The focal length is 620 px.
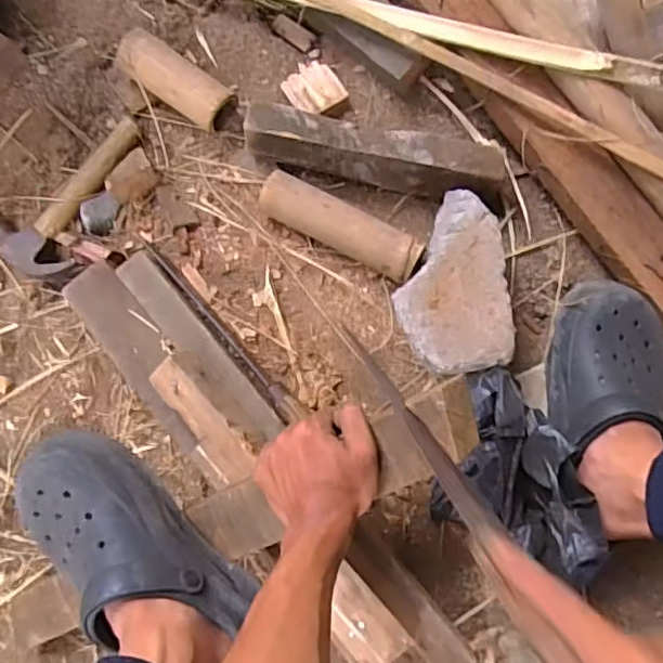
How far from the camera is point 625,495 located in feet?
1.782

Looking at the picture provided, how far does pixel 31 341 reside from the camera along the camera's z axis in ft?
2.357

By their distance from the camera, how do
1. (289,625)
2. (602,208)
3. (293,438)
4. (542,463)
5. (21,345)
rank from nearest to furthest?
(289,625), (293,438), (542,463), (602,208), (21,345)

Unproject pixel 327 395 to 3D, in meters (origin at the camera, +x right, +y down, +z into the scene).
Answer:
(-0.004, 0.070, 0.678)

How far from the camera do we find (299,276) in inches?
27.69

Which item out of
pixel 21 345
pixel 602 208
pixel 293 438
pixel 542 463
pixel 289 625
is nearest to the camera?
pixel 289 625

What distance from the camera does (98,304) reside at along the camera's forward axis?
2.224ft

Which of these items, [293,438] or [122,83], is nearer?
[293,438]

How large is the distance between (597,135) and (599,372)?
23.4cm

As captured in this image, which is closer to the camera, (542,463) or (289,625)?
(289,625)

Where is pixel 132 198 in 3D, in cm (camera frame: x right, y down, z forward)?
(-22.9, -15.3, 72.0)

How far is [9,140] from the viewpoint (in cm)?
74.5

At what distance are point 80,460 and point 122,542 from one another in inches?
3.15

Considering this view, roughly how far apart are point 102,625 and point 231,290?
14.03 inches

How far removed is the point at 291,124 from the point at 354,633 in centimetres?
50.8

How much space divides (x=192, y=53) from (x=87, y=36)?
0.131 meters

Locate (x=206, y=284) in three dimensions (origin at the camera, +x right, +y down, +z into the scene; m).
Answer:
(-0.143, -0.054, 0.713)

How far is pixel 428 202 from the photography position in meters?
0.706

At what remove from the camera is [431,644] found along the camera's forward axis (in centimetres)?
60.0

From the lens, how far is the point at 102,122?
76.7 centimetres

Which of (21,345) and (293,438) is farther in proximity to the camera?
(21,345)

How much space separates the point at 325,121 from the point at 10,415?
18.94 inches

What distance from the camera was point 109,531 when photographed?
519mm
